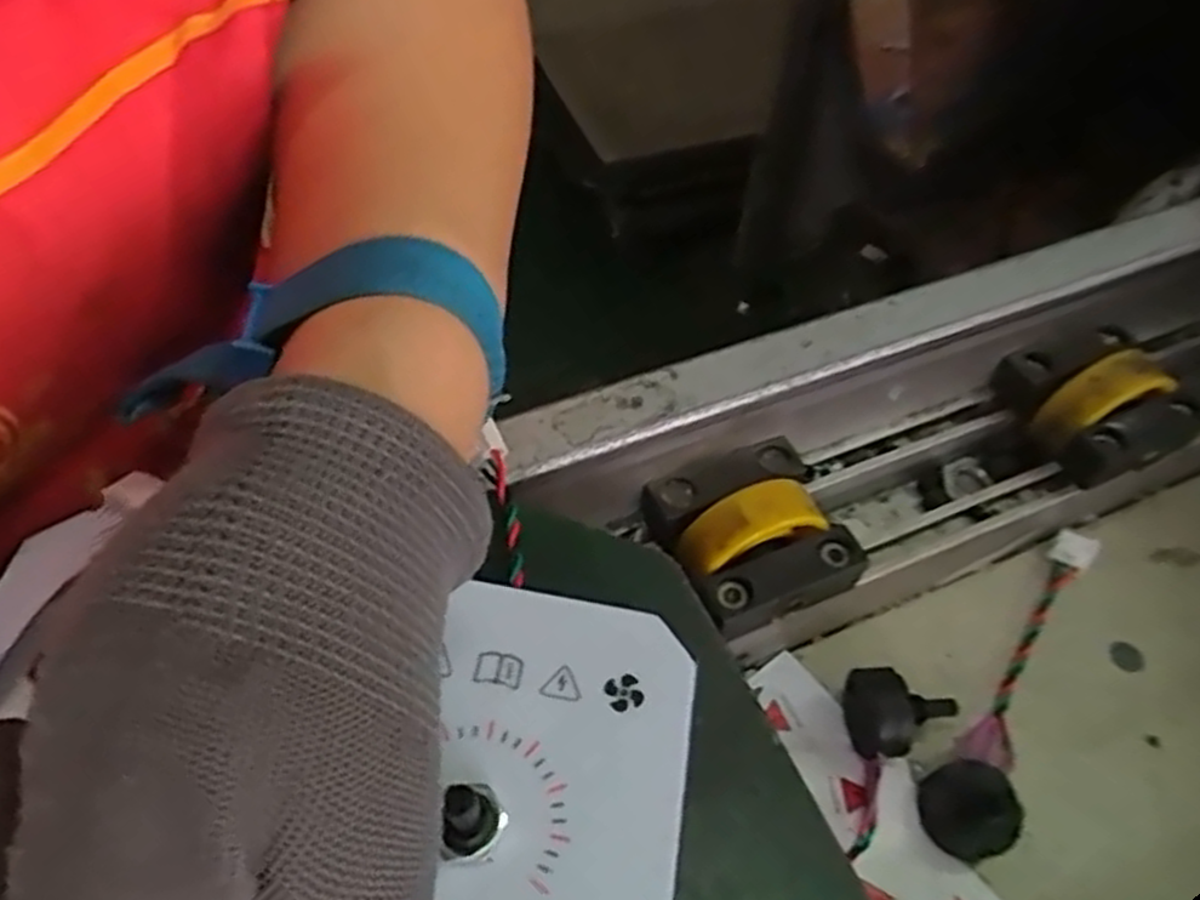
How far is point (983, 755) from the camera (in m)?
0.292
